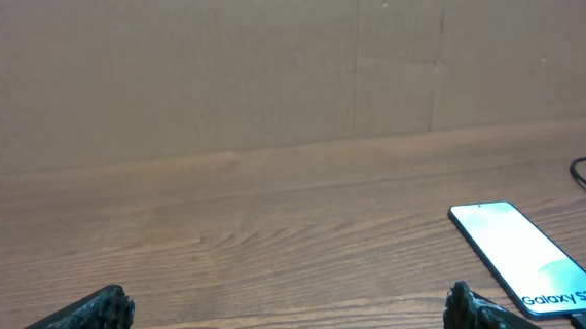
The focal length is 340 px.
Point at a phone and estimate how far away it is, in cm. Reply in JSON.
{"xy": [552, 289], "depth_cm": 28.7}
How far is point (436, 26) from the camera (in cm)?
55.4
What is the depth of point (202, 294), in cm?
32.3
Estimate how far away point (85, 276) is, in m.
0.358
